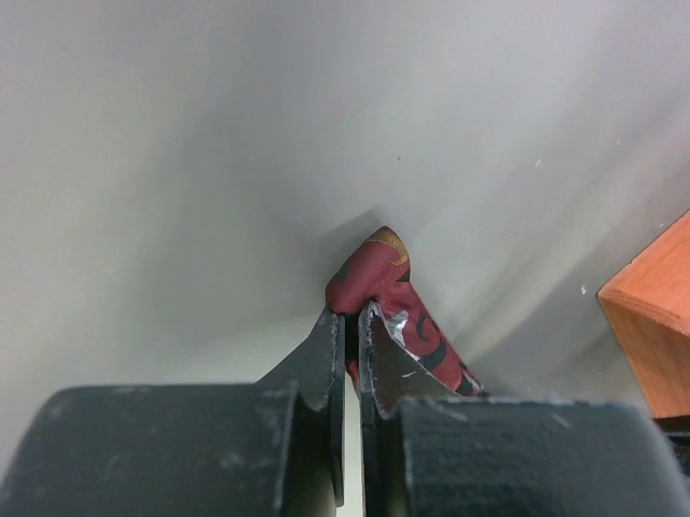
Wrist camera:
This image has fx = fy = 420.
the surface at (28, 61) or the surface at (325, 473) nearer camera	The surface at (325, 473).
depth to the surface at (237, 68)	4.9 inches.
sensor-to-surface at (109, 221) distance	4.9 inches.
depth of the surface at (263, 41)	4.9 inches.
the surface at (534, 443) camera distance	1.2 inches.
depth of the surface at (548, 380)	8.1 inches.
